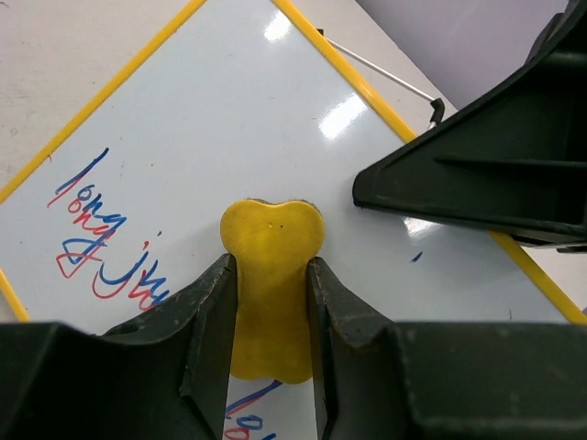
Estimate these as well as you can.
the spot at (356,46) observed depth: 598 mm
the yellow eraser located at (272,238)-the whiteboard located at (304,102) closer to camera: the yellow eraser
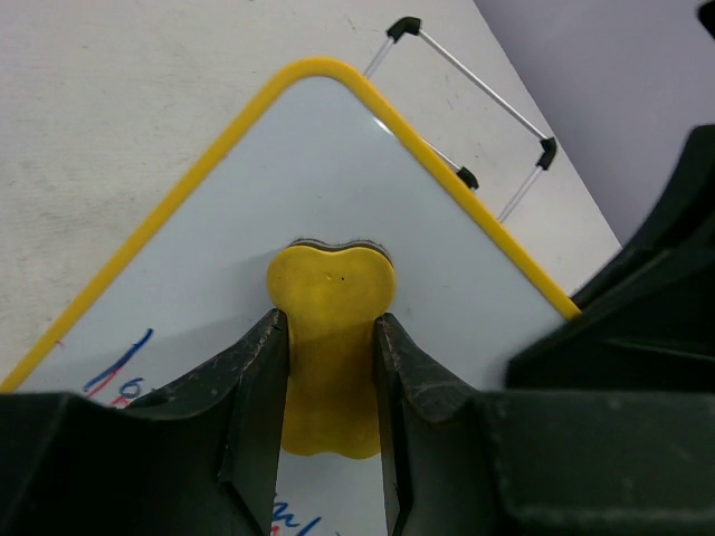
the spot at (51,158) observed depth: 246 mm
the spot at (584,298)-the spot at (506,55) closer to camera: the spot at (584,298)
